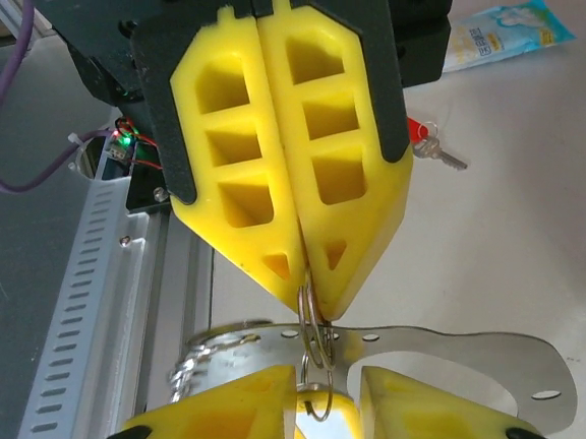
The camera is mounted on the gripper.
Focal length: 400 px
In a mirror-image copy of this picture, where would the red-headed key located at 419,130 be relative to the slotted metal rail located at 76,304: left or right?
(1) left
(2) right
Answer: (1) left
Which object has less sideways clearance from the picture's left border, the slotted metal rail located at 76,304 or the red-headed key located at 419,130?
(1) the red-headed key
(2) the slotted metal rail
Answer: (2) the slotted metal rail
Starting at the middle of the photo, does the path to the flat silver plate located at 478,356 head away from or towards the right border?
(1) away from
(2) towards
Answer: (2) towards
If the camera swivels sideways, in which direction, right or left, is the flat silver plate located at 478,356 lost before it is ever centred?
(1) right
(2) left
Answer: (2) left
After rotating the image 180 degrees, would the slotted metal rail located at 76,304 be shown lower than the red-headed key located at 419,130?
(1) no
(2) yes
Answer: (1) no
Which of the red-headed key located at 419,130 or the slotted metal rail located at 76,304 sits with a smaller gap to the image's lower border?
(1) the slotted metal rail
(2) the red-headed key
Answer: (1) the slotted metal rail
